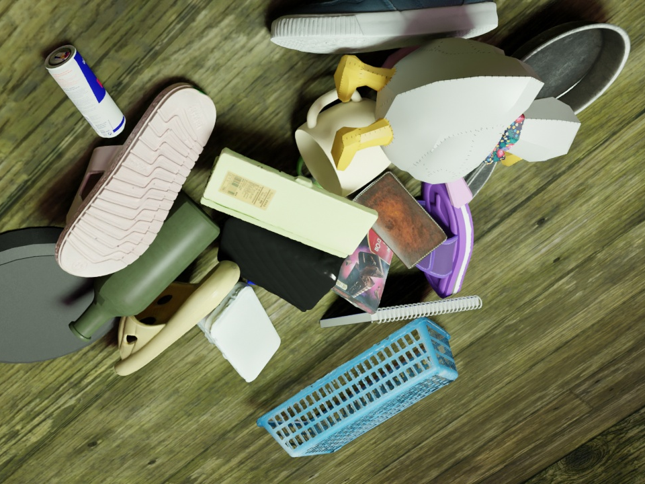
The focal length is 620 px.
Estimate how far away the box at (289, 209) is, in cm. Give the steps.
Opposite edges: (211, 173), (367, 234)
Physical size across the view ≈ 19.3 cm
Apparent size = sqrt((367 - 211)^2 + (234 - 173)^2) = 168 px
Depth = focal length * physical size / apparent size = 620 * 19.3 / 168 = 71.2 cm
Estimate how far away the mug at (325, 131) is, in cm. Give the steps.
Opposite edges: (319, 97), (369, 182)
Physical size across the view ≈ 11.5 cm
Apparent size = sqrt((369 - 319)^2 + (182 - 97)^2) = 99 px
Depth = focal length * physical size / apparent size = 620 * 11.5 / 99 = 72.0 cm
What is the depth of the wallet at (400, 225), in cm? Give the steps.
Opposite edges: (366, 184), (429, 253)
Physical size across the view ≈ 12.7 cm
Apparent size = sqrt((429 - 366)^2 + (253 - 184)^2) = 93 px
Depth = focal length * physical size / apparent size = 620 * 12.7 / 93 = 84.7 cm
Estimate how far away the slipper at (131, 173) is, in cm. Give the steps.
Opposite edges: (207, 95), (77, 276)
Physical size across the view ≈ 24.2 cm
Apparent size = sqrt((207 - 77)^2 + (276 - 95)^2) = 223 px
Depth = focal length * physical size / apparent size = 620 * 24.2 / 223 = 67.3 cm
